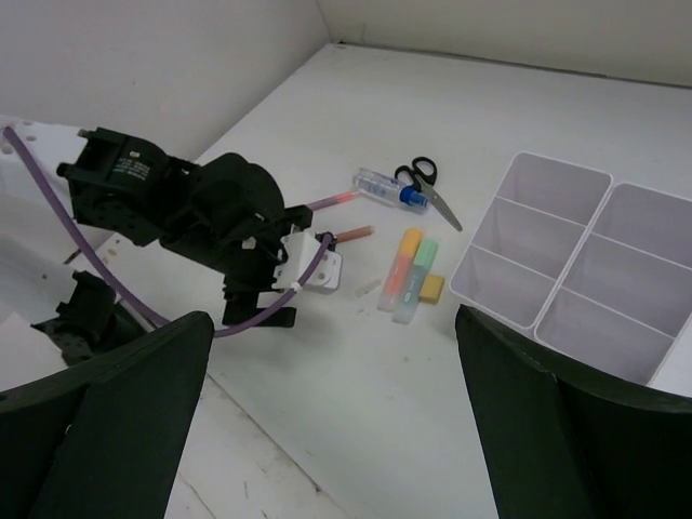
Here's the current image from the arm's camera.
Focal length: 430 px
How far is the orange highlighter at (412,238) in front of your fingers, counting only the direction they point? 0.302 meters
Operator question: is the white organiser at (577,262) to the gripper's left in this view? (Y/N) N
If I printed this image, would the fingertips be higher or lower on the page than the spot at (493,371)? higher
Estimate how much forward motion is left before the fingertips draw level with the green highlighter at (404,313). 0.201 meters
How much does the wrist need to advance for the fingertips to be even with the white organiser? 0.165 meters
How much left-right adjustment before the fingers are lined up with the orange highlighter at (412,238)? right: 0.091 meters
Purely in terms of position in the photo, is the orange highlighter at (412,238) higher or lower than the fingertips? higher
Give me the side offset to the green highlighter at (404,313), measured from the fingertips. right: 0.074 meters
